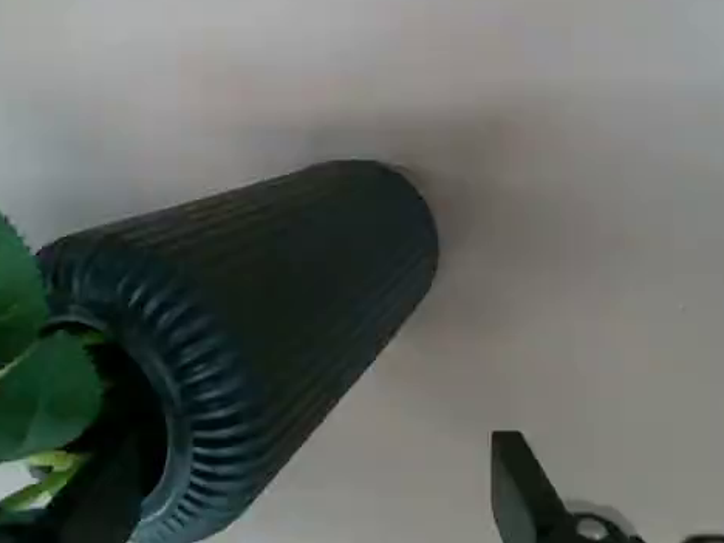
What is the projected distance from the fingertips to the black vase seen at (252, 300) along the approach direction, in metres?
0.009 m
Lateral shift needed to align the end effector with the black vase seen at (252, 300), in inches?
0.7 in left
